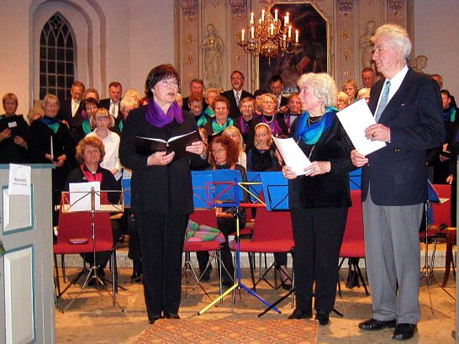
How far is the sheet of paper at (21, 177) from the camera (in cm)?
362.3
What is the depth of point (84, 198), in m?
5.473
